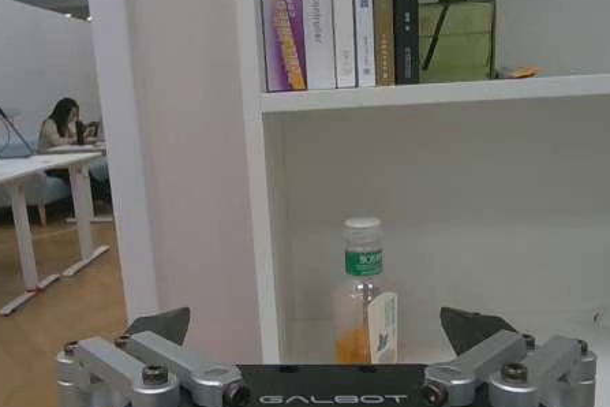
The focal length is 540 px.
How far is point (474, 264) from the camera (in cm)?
78.7
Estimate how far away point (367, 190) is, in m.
0.776
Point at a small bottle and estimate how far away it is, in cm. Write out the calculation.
Location: (366, 340)
Edges: (336, 290), (390, 290)
Size in pixels = 390 − 336 = 54 px
Physical size ≈ 5.9 cm
Distance = focal length × physical size ÷ size in pixels = 540 × 5.9 ÷ 54 = 59.0 cm
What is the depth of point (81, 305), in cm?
293.3
